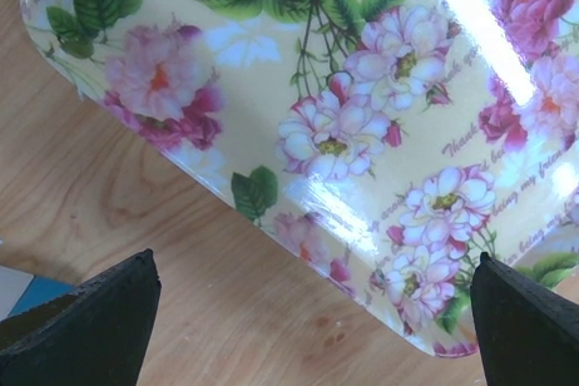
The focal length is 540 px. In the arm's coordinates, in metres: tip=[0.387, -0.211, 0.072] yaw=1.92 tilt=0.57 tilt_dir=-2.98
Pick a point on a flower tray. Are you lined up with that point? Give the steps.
Flower tray: at (406, 46)
Going straight down, the gripper lands at: (296, 200)
Gap right in the picture ≈ 0.038 m
Gap up in the picture ≈ 0.057 m
Picture right, in the arm's axes = (cos(yaw), sin(yaw)) = (cos(1.92), sin(1.92)) = (-0.342, 0.940)
Picture up, in the arm's axes = (-sin(yaw), cos(yaw)) = (-0.940, -0.342)
Move = gap right × picture right + gap up × picture up = 0.038 × (-0.342, 0.940) + 0.057 × (-0.940, -0.342) = (-0.067, 0.016) m
Goal = tip + move = (0.387, -0.211) + (-0.067, 0.016) = (0.320, -0.195) m
Length of the move = √((-0.067)² + 0.016²) = 0.069 m
Lined up (within 0.02 m)? 0.069 ≥ 0.02, so no
